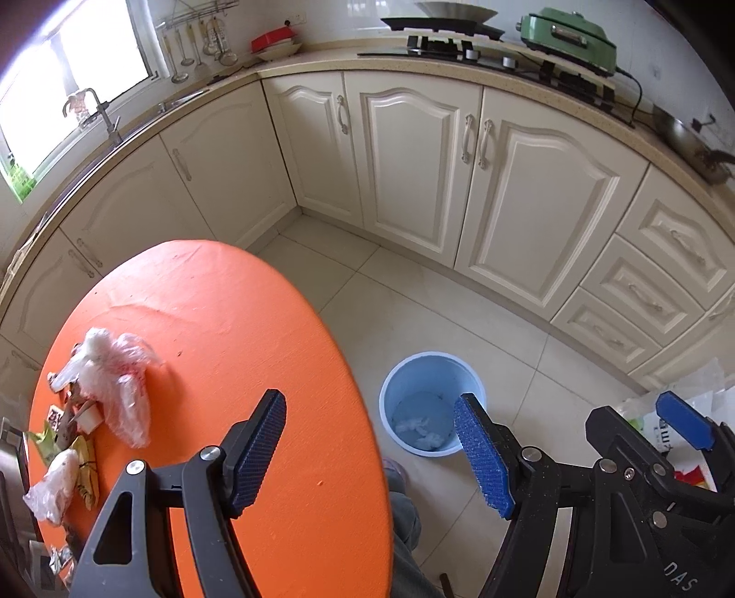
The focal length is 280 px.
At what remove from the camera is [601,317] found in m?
0.72

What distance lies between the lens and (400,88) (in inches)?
22.57

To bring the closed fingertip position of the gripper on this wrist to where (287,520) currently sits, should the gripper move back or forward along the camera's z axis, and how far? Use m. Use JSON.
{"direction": "forward", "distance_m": 0.028}

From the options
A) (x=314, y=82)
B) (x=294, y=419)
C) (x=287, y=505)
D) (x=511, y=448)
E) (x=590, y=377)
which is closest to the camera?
(x=511, y=448)

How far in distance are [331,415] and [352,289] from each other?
97.6 cm

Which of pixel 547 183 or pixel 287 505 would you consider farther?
pixel 547 183

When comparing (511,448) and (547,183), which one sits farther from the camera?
(547,183)

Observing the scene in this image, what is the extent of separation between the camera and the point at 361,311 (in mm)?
1094

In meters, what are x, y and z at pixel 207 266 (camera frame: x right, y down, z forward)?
(-0.180, -0.065, 0.287)

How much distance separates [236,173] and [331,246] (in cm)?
54.1

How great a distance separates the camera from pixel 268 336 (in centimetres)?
23.3

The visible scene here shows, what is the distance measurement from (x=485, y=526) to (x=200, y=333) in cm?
90.7

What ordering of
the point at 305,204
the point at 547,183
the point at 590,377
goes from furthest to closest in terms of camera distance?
the point at 305,204 > the point at 590,377 > the point at 547,183

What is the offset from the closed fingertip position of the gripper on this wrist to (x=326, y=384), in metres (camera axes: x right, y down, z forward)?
(-0.030, 0.009, 0.077)

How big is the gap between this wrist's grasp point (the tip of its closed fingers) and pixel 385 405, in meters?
0.56

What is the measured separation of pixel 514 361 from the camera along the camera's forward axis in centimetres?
93.7

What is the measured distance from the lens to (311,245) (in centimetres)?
129.5

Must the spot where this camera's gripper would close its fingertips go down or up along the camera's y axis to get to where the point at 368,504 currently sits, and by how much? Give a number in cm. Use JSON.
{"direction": "down", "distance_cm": 8.1}

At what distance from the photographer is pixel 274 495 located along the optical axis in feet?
0.55

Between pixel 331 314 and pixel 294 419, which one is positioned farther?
pixel 331 314

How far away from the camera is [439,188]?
80.1 centimetres

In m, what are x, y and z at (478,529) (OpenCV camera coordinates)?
(0.335, 0.620, 0.673)

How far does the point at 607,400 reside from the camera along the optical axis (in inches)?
31.51

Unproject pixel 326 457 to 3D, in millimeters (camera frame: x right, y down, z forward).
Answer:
(-28, 90, 180)

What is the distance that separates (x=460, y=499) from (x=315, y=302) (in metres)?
0.88

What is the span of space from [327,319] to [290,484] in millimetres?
932

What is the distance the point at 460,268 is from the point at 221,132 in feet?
3.42
